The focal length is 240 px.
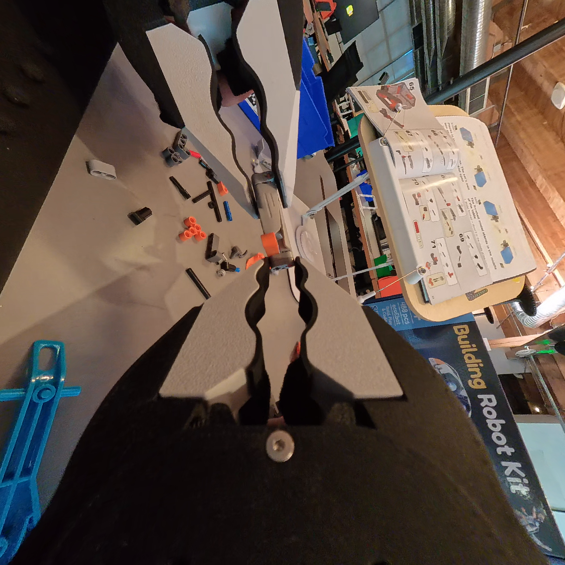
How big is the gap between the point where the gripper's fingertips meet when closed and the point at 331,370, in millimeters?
94

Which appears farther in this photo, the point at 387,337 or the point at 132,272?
the point at 132,272

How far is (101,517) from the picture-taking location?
4.0 centimetres

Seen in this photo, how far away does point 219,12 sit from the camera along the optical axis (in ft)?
0.426

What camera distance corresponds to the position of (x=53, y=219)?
5.50 inches

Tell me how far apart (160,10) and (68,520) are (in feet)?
0.614

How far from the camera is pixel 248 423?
0.722 ft

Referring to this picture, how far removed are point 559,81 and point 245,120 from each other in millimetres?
4853

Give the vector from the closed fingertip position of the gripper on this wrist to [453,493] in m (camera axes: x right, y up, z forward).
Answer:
(0.031, -0.053, -0.109)

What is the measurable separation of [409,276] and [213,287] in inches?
10.32

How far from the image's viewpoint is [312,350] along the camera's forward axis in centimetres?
7.5

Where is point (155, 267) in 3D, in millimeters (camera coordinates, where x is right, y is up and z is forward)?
(-100, 12, 187)

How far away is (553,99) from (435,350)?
195.29 inches

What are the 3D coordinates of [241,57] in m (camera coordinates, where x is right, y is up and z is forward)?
(-0.021, 0.117, 0.123)

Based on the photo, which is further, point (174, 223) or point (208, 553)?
point (174, 223)

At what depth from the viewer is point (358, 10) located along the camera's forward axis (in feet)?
15.495

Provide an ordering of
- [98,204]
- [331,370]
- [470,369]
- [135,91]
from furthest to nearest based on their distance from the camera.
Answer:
[470,369] → [135,91] → [98,204] → [331,370]

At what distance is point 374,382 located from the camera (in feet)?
0.217

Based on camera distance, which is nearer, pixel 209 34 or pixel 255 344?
pixel 255 344

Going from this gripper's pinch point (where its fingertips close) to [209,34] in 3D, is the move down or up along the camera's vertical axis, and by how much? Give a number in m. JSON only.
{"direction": "up", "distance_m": 0.128}

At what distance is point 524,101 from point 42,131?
22.514ft

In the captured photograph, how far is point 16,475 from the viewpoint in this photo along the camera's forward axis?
9.6 cm

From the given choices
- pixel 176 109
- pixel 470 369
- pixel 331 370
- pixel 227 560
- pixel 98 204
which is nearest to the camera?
pixel 227 560

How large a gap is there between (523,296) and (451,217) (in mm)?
3257

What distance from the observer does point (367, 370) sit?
0.228 feet

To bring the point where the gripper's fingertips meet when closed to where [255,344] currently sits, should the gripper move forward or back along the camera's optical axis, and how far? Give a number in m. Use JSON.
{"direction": "back", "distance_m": 0.075}

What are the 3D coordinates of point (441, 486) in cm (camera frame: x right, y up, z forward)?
(2.9, -3.8, 4.4)
